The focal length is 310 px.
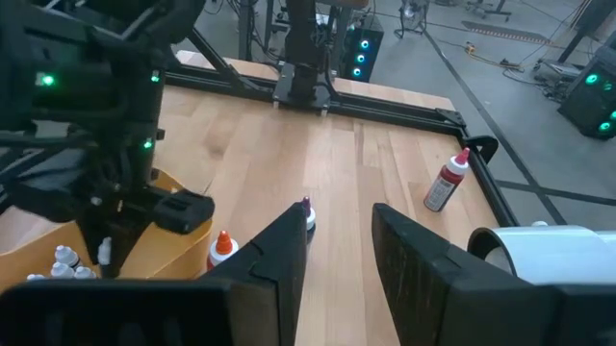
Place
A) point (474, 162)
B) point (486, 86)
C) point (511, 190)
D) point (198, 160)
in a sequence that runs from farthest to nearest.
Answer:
point (486, 86), point (511, 190), point (474, 162), point (198, 160)

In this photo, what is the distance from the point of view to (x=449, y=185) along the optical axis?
48.8 cm

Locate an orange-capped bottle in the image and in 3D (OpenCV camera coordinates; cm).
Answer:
(222,245), at (-7.9, 6.8, 28.9)

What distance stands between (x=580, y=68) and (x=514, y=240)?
4571mm

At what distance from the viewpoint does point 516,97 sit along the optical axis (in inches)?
126.67

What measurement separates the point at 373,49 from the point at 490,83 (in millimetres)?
1655

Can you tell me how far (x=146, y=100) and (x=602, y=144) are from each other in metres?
3.65

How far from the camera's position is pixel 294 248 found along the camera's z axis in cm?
7.7

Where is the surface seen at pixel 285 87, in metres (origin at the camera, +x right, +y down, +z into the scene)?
(-0.050, -0.189, 0.698)

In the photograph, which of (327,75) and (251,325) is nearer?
(251,325)

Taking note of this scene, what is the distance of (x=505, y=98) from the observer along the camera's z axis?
3152 mm

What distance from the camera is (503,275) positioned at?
0.199ft

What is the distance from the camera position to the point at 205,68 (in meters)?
0.72

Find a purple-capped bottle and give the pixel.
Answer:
(308, 217)

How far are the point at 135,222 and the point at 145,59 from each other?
0.14 m

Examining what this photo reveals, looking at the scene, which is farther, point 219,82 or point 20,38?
point 219,82

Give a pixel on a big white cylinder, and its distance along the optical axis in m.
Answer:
[539, 253], 0.293 m

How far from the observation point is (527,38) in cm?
416.9

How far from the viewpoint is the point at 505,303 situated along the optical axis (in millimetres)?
42

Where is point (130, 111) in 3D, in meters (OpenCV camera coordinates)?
(-0.136, -0.047, 0.238)
